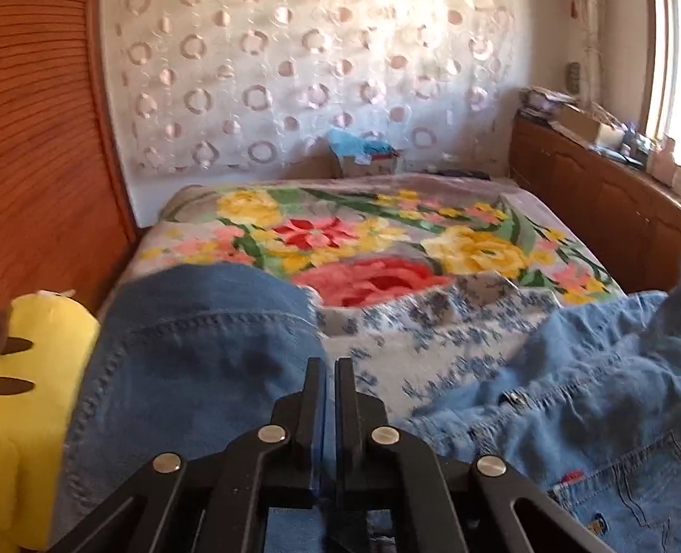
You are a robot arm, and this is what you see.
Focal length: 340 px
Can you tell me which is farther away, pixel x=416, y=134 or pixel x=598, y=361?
Pixel x=416, y=134.
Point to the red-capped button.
This image doesn't seem to have a red-capped button in it.
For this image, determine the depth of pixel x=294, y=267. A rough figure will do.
Looks like 768 mm.
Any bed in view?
yes
